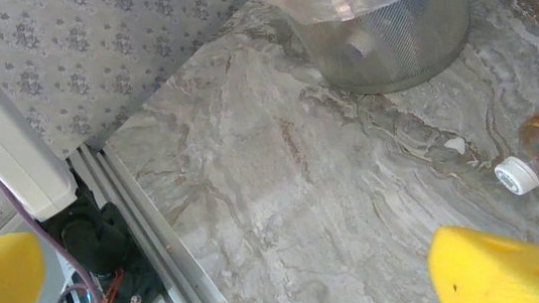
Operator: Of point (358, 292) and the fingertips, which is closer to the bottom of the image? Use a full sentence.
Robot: Point (358, 292) is nearer the bottom of the image than the fingertips.
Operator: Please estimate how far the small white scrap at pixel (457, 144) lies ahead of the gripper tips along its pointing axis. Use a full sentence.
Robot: The fingertips would come level with the small white scrap at pixel (457, 144) after a forward move of 28.9 centimetres.
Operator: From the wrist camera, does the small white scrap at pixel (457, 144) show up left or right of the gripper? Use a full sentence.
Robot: The small white scrap at pixel (457, 144) is positioned to the gripper's right.
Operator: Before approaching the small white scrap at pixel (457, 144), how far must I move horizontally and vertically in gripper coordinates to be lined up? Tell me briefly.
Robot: Shift 24.2 centimetres to the right and 15.0 centimetres down.
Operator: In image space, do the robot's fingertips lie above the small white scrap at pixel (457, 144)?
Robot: No.
